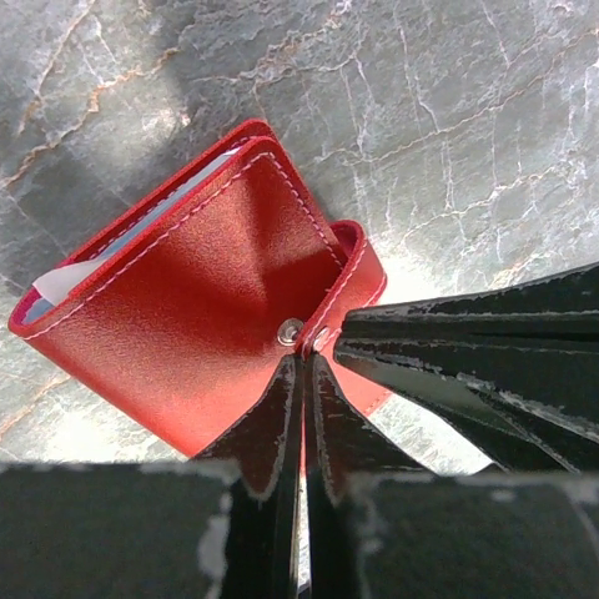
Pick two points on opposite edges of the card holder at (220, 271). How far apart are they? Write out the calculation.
Physical span ≈ 7.1 cm
Edges: (90, 387), (321, 212)
Span in pixels = √((321 - 90)² + (387 - 212)²) = 290 px
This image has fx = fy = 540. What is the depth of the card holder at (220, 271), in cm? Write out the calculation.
Distance = focal length · physical span / span in pixels = 540 · 7.1 / 290 = 13.2 cm
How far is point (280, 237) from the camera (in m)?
0.135
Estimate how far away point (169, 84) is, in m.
0.123
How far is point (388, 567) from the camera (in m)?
0.030
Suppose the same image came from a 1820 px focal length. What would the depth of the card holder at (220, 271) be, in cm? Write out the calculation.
Distance = focal length · physical span / span in pixels = 1820 · 7.1 / 290 = 44.6 cm
